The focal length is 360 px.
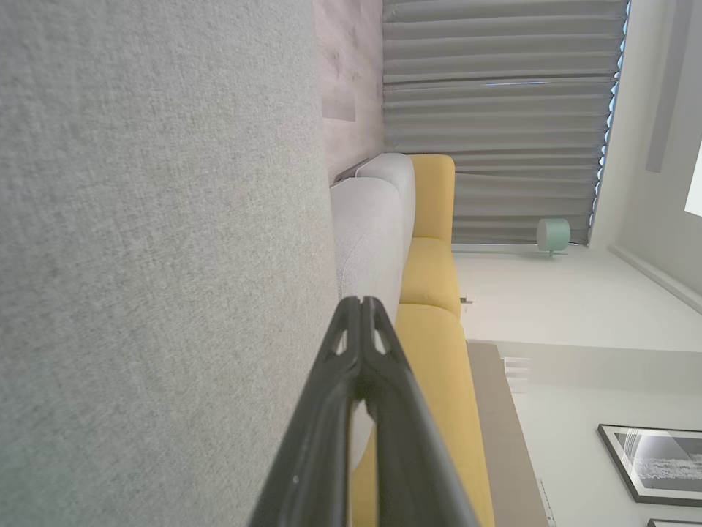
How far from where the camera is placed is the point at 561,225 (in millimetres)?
3115

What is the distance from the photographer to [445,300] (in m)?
1.84

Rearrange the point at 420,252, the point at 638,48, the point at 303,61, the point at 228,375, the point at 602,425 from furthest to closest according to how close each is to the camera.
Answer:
the point at 638,48 > the point at 420,252 > the point at 602,425 > the point at 303,61 > the point at 228,375

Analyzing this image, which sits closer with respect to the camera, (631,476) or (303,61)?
(303,61)

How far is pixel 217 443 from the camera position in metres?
0.18

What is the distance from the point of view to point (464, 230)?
12.134 feet

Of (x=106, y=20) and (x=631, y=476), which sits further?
(x=631, y=476)

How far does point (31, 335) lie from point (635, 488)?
1989mm

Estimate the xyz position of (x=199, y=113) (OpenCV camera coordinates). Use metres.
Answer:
(-0.070, -0.069, 0.168)

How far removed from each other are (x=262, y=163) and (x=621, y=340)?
8.036ft

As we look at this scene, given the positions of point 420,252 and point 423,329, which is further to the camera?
point 420,252

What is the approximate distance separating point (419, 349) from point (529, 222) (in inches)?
106.76

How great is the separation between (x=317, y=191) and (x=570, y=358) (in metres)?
2.16

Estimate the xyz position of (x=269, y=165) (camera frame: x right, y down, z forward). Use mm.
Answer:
(-53, -63, 236)

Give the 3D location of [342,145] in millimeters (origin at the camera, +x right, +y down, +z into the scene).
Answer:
(-44, -633, 1961)

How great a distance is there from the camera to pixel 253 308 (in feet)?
0.70

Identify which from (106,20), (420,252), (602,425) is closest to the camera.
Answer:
(106,20)

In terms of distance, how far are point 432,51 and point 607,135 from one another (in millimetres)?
1716

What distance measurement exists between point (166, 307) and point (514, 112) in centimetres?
375.4

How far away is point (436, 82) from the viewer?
3.31 m

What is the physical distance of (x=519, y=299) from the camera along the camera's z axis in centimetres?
251.8

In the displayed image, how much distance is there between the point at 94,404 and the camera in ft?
0.39

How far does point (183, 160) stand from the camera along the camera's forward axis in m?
0.16
